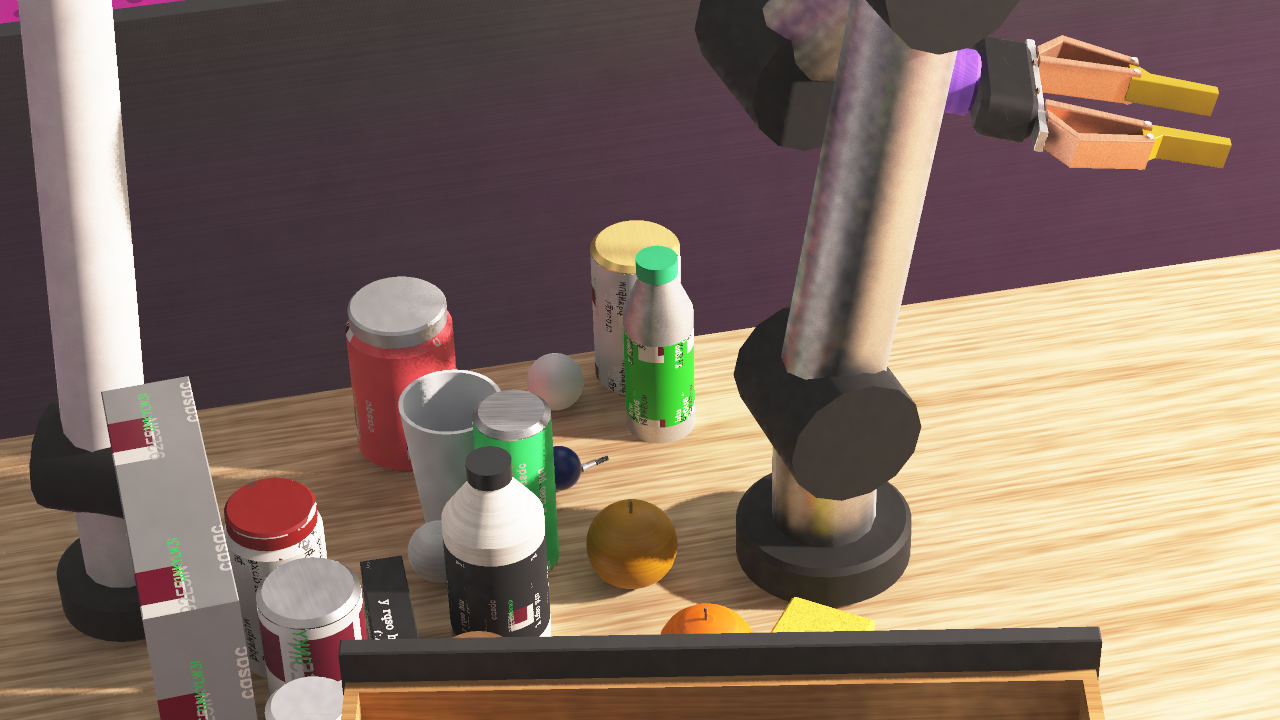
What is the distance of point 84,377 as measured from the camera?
177.0 cm

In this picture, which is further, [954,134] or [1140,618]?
[954,134]

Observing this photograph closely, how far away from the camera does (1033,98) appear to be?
1784 millimetres

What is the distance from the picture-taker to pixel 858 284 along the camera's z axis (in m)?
1.752

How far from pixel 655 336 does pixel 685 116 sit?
0.376 m

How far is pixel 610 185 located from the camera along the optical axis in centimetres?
231.9

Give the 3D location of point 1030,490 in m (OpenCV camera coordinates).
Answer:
(0.280, 0.094, 1.974)

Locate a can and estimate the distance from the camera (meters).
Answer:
(308, 618), 1.707 meters

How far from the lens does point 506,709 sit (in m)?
1.513

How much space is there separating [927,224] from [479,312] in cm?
40.0

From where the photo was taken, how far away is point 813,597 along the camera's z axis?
1873 mm

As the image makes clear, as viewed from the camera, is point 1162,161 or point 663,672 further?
point 1162,161

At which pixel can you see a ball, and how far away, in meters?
[556, 380], 2.032 meters

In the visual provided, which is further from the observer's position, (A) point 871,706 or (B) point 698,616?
(B) point 698,616

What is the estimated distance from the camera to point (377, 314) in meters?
1.947

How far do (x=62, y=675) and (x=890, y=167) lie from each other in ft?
2.137

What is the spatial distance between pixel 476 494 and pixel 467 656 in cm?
29.0

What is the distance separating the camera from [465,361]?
239.8 cm

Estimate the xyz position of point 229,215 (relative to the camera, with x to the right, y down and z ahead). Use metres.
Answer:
(-0.336, -0.118, 2.257)
